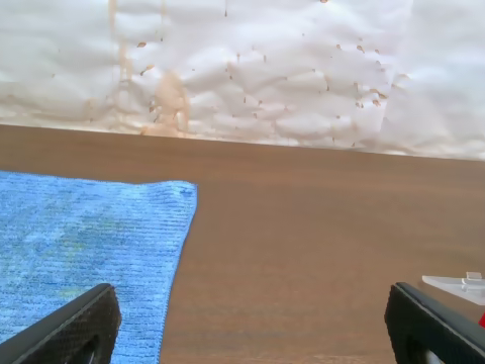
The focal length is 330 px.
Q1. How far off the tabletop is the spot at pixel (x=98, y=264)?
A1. about 0.0 cm

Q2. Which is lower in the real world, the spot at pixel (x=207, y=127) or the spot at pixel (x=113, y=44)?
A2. the spot at pixel (x=207, y=127)

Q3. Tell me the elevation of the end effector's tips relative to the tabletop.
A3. about 16.9 cm

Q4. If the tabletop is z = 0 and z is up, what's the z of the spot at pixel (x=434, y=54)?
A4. about 18.1 cm

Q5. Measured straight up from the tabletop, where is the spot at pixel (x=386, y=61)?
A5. about 16.2 cm

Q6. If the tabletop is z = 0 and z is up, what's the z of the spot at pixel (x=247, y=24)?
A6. about 20.0 cm

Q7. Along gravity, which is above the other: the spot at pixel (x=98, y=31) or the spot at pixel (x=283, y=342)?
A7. the spot at pixel (x=98, y=31)

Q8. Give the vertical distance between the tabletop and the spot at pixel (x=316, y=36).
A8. about 19.1 cm

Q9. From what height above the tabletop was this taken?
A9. about 24.8 cm

